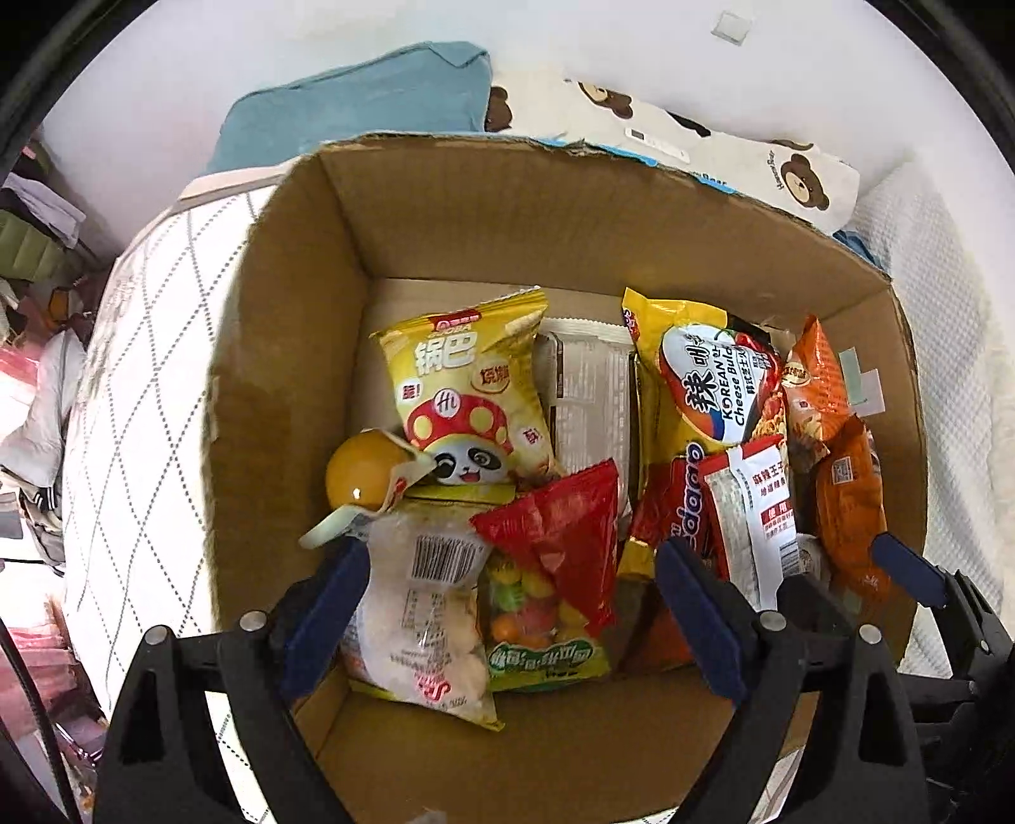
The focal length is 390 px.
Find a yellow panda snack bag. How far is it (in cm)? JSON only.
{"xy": [467, 402], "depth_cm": 15.7}
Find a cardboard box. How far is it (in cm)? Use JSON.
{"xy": [375, 232], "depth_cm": 17.1}
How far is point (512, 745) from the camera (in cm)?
13.4
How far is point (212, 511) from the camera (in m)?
0.090
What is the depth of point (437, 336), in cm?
16.5
